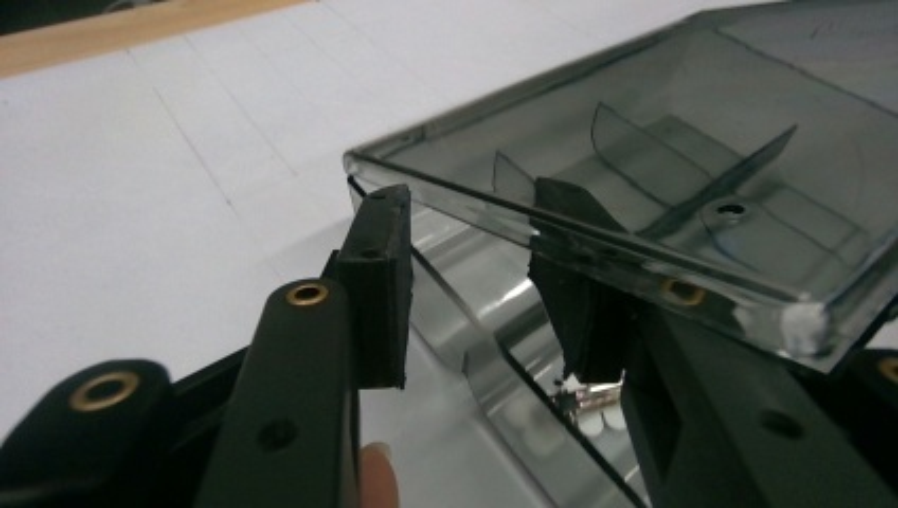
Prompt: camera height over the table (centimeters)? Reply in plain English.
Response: The camera is at 14.1 cm.

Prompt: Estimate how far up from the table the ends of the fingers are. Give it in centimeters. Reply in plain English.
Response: I'd estimate 5.9 cm.

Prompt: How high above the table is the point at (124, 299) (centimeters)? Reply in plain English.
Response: Its height is 0.0 cm.

